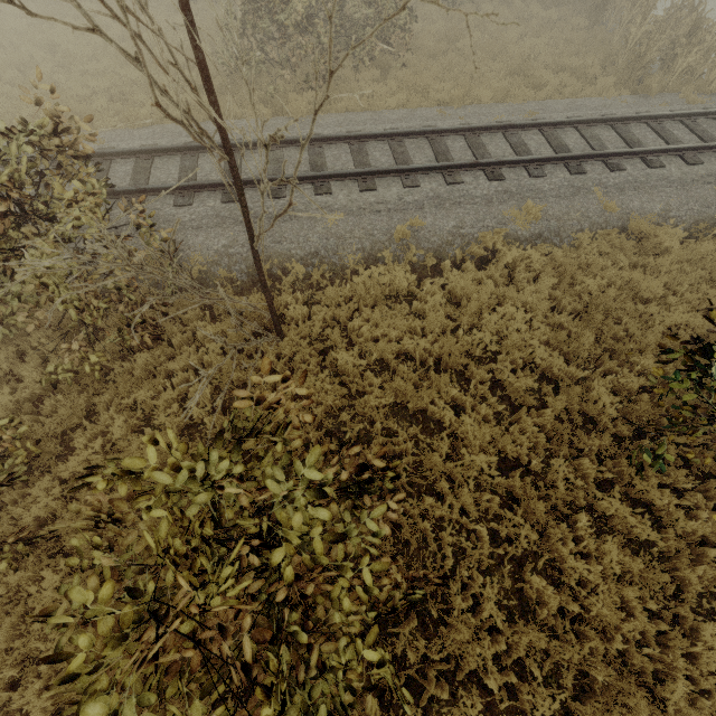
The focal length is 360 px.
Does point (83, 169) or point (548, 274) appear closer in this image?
point (83, 169)

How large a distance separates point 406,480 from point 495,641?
221cm

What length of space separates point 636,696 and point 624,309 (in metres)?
6.17

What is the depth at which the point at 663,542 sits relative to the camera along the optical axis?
17.4ft

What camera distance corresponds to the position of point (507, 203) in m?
8.35

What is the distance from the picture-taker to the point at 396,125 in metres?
9.71

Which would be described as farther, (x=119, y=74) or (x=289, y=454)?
(x=119, y=74)

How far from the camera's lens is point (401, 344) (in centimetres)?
700

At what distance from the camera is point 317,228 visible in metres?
7.83

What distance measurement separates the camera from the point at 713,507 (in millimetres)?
5566

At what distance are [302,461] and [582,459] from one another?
16.7 feet

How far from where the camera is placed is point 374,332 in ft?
22.1

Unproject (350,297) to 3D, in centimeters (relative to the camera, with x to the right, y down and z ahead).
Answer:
(-15, -128, 752)

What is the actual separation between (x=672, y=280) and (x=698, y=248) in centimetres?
117

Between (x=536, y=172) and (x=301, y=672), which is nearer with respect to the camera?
(x=301, y=672)

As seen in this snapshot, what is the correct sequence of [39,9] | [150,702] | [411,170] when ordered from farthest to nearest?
[39,9]
[411,170]
[150,702]

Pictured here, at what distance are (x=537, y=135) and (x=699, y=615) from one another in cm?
1051

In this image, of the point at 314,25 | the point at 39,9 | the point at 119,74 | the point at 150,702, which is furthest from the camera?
the point at 39,9

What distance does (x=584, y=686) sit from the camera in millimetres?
4469

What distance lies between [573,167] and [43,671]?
43.2ft

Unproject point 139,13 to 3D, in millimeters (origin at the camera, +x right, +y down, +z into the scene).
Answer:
(-8754, -13768, 14328)

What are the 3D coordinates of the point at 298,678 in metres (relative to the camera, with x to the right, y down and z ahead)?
(-0.43, 2.32, 2.59)

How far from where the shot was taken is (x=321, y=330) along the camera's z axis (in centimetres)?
677
